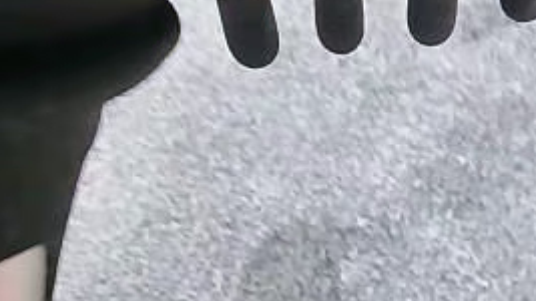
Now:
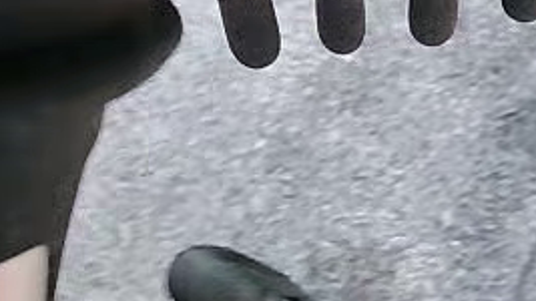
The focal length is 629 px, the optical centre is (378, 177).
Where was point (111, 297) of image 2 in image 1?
out of view
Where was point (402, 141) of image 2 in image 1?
[495, 254]
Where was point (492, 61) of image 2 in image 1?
out of view
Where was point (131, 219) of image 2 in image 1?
[225, 267]
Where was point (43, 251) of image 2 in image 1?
on the gripper
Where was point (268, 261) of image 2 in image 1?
out of view
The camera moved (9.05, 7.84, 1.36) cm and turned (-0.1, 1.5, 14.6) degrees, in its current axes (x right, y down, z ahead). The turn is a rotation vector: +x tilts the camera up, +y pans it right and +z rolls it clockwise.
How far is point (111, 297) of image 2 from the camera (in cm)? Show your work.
Same point in image 1: out of view, so can't triangulate
Depth ≈ 54.8 cm
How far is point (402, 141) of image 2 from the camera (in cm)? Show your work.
Same point in image 1: (495, 254)
Lens distortion: small
Without the rotation = (495, 254) rotated by (0.1, -1.5, -14.6) degrees = (494, 223)
Parallax in x = 494 − 402 = 92 px
Pixels from centre = 494 − 378 = 116 px
Depth = (focal length × move right − pixels from centre × move ahead) / parallax = (629 × 9.05 − 116 × 1.36) / 92 = (5692.45 − 157.76) / 92 = 5534.69 / 92 = 60.2 cm
